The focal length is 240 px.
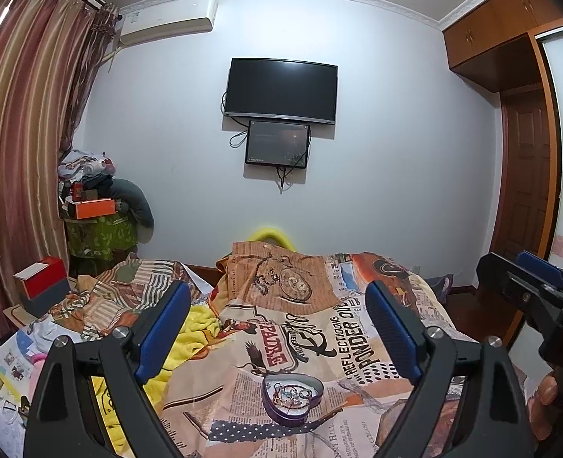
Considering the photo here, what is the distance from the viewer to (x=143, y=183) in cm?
157.8

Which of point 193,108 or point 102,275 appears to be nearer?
point 102,275

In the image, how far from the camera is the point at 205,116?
1475 millimetres

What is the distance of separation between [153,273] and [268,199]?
90.9cm

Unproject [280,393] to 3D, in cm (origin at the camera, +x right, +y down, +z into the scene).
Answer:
(0.0, 26.7, 32.1)

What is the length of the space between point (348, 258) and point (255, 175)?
87.3 centimetres

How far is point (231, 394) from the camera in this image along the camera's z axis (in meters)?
0.32

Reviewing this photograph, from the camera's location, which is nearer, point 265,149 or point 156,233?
point 265,149

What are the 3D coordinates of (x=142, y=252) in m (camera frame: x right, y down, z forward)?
(-1.143, 0.205, 1.712)

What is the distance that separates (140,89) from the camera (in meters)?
1.40

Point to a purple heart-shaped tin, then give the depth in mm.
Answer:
[292, 397], 313 mm

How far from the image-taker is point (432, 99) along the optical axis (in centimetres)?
142.2

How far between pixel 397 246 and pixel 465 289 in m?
1.07

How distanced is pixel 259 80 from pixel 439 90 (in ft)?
4.83

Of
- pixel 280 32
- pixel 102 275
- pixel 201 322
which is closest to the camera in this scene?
pixel 201 322

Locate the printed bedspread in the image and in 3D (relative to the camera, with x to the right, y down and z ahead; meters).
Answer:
(355, 341), at (0.168, 0.257, 0.483)

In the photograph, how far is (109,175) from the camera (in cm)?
125.1

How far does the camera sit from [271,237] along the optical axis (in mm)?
1660

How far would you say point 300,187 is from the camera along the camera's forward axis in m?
1.60
